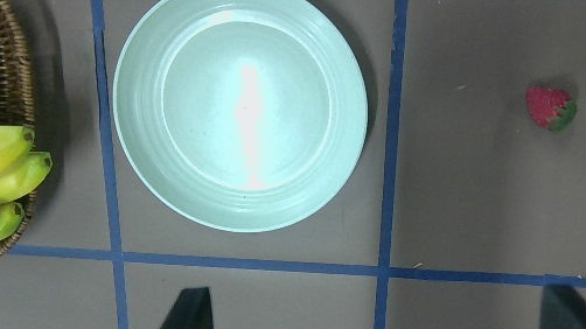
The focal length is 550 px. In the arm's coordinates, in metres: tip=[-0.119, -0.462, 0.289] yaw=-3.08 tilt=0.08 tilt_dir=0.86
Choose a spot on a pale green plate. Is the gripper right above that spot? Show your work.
Pale green plate: pixel (242, 111)
Where the gripper would land: (377, 119)
Gap right in the image ≈ -0.108 m
Gap up in the image ≈ 0.009 m
Image right, in the arm's axes = (cos(yaw), sin(yaw)) = (cos(-3.08), sin(-3.08)) = (-0.998, -0.062)
Image up, in the arm's axes = (-sin(yaw), cos(yaw)) = (0.062, -0.998)
Move = gap right × image right + gap up × image up = -0.108 × (-0.998, -0.062) + 0.009 × (0.062, -0.998) = (0.108, -0.002) m
New position = tip + move = (-0.119, -0.462) + (0.108, -0.002) = (-0.011, -0.464) m
Distance to move = √(0.108² + (-0.002)²) = 0.108 m
Lined up (within 0.02 m)? 0.108 ≥ 0.02, so no
